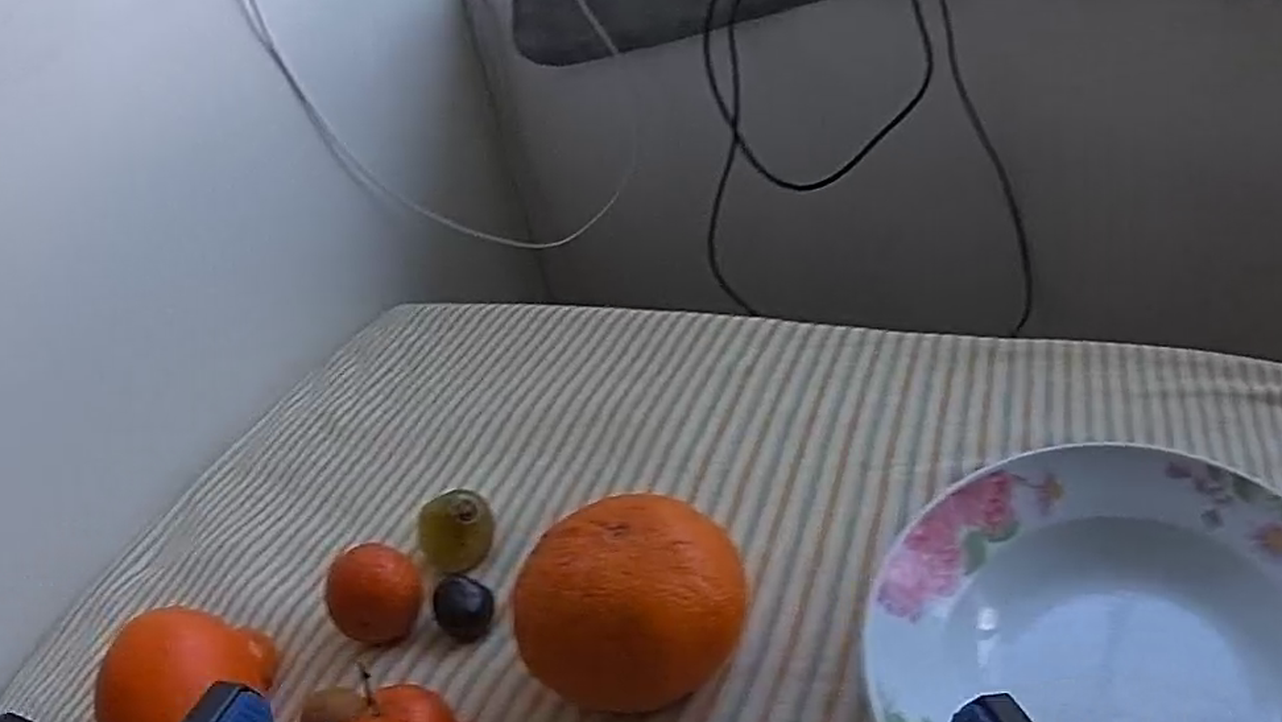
If you stretched a string from the green fruit at column 454, row 532 straight to the flowered plate at column 1187, row 634, how long would it be, in millimeters?
Straight line: 274 mm.
Not the length, the width: how wide is the large orange at column 631, row 598, in millimeters?
It measures about 66 mm.
